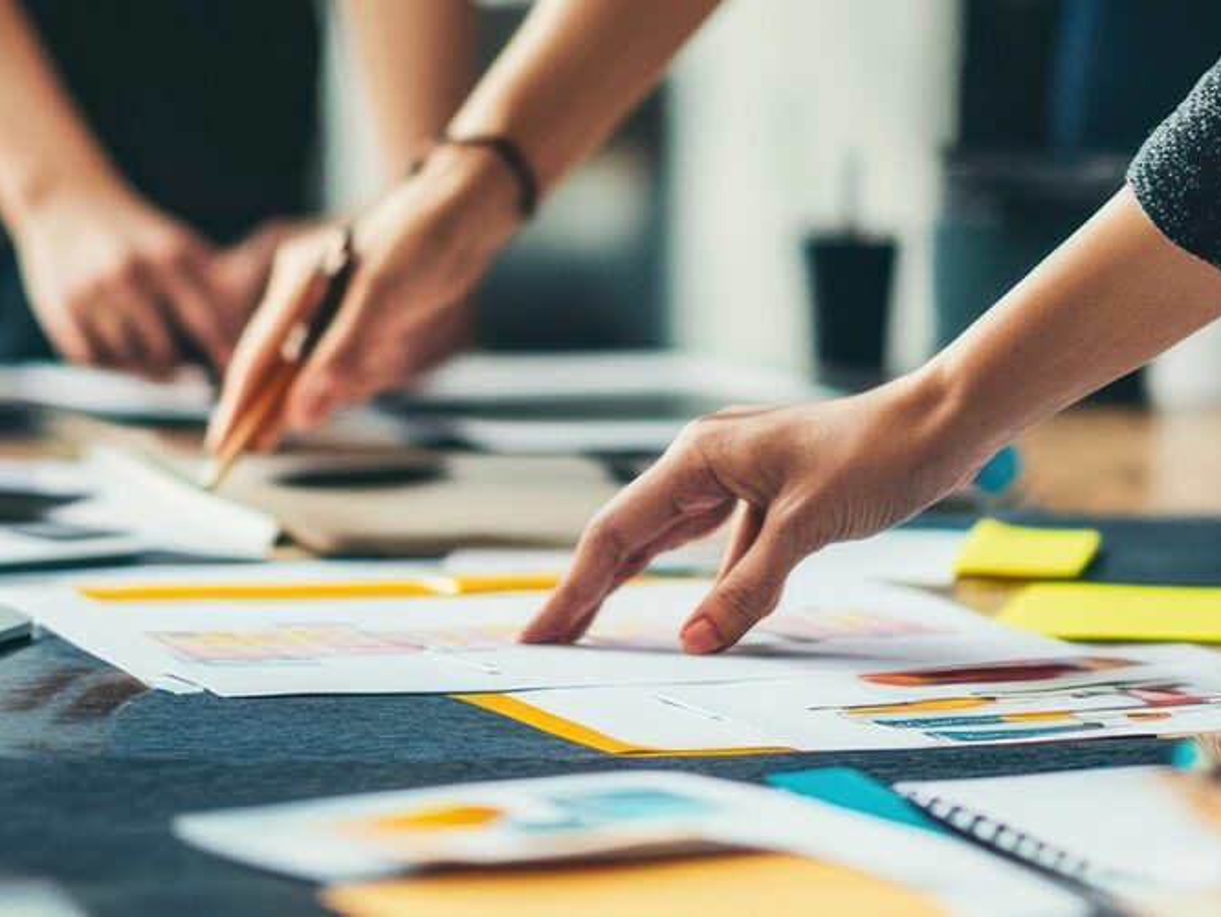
Depth estimate for the white paper at (497, 657), please.
33.8in
Give me the depth of the yellow sticky note at (1152, 613).
37.5in
Measure the straight-line distance from the yellow sticky note at (1152, 613) to the white paper at (497, 657).
8.4in
For this image, is the camera closer to the point at (103, 287) or not, when compared with the point at (1205, 153)?
no
Using depth, how far is the point at (571, 79) from the point at (103, 287)?
10.3in
